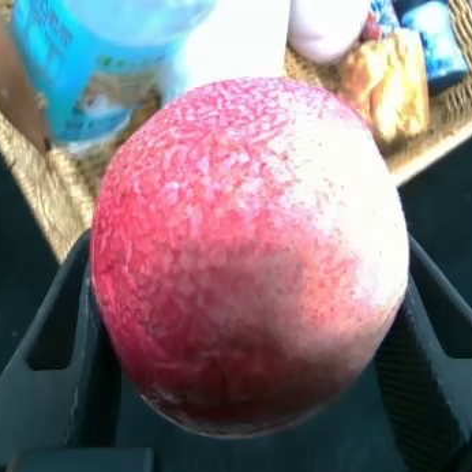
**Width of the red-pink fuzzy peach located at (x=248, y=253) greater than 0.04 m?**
Yes.

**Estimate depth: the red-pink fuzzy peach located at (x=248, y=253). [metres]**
0.07

